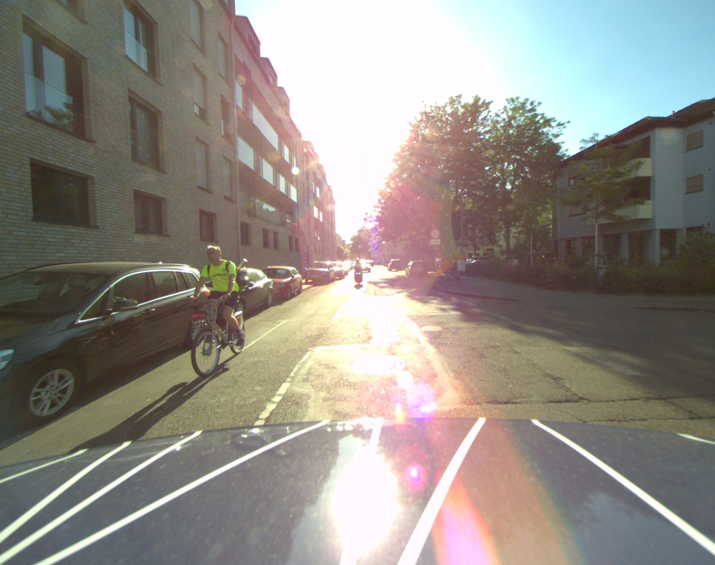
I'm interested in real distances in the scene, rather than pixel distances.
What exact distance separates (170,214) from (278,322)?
577cm

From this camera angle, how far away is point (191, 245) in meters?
12.0

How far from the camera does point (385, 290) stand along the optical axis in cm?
1610

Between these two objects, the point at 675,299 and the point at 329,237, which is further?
the point at 329,237

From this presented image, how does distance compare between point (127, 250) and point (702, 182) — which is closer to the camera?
point (127, 250)

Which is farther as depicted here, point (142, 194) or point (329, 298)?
point (329, 298)

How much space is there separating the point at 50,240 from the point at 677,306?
50.0ft

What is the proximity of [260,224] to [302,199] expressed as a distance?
12.1 metres

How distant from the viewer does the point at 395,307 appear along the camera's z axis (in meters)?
9.85

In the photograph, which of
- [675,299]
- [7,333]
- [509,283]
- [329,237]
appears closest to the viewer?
[7,333]

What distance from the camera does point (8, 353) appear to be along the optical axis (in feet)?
10.2

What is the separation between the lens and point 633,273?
9.99 m

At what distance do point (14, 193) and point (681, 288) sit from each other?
58.1ft

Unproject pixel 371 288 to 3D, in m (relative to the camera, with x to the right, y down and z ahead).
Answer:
(0.88, 0.31, 17.92)

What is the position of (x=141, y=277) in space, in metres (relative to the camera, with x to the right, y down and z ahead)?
(-3.36, -0.10, 5.02)

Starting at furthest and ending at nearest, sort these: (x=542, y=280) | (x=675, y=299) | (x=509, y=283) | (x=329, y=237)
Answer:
(x=329, y=237) → (x=509, y=283) → (x=542, y=280) → (x=675, y=299)

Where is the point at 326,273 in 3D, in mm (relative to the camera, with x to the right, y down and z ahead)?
(-2275, -743, 23270)

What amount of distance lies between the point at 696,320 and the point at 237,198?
682 inches

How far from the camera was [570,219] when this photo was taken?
2543 centimetres

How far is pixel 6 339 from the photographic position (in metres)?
3.28

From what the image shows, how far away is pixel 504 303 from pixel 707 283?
21.4 ft

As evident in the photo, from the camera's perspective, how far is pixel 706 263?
9.42m

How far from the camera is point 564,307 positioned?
28.2 feet
